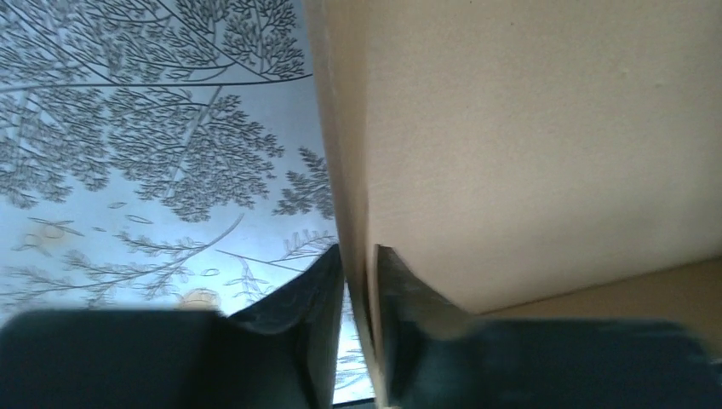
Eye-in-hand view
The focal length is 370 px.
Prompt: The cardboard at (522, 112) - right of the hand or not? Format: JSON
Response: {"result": true}

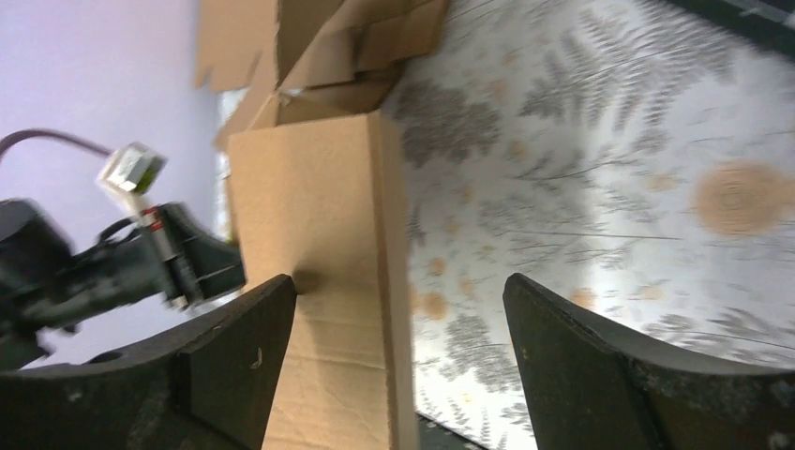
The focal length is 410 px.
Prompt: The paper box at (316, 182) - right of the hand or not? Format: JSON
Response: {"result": false}

